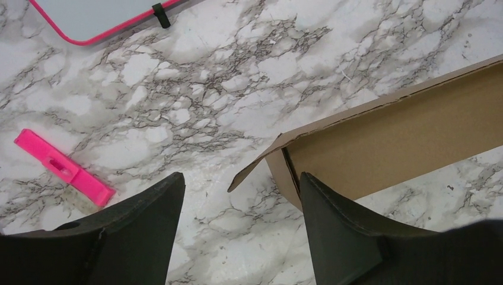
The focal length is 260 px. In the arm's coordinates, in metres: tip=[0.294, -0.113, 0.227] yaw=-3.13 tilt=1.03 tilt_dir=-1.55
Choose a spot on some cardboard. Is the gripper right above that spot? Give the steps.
Cardboard: at (378, 145)
Spot straight below the gripper: (249, 182)
Offset right in the picture ≈ 0.094 m
Offset up in the picture ≈ 0.024 m
Picture right, in the arm's axes = (cos(yaw), sin(yaw)) = (cos(-3.13), sin(-3.13)) = (-1.000, -0.012)
Picture up, in the arm's axes = (-sin(yaw), cos(yaw)) = (0.012, -1.000)
Move = offset right × picture right + offset up × picture up = 0.094 × (-1.000, -0.012) + 0.024 × (0.012, -1.000) = (-0.094, -0.025) m
Target = tip + move = (0.294, -0.113) + (-0.094, -0.025) = (0.200, -0.138) m
Distance to move = √((-0.094)² + (-0.025)²) = 0.097 m
Lined up (within 0.02 m)? 0.097 ≥ 0.02, so no
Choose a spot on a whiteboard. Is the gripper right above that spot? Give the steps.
Whiteboard: at (84, 20)
Spot straight below the gripper: (249, 182)
Offset right in the picture ≈ -0.220 m
Offset up in the picture ≈ 0.214 m
Picture right, in the arm's axes = (cos(yaw), sin(yaw)) = (cos(-3.13), sin(-3.13)) = (-1.000, -0.012)
Picture up, in the arm's axes = (-sin(yaw), cos(yaw)) = (0.012, -1.000)
Move = offset right × picture right + offset up × picture up = -0.220 × (-1.000, -0.012) + 0.214 × (0.012, -1.000) = (0.223, -0.211) m
Target = tip + move = (0.294, -0.113) + (0.223, -0.211) = (0.517, -0.324) m
Distance to move = √(0.223² + (-0.211)²) = 0.307 m
Lined up (within 0.02 m)? 0.307 ≥ 0.02, so no
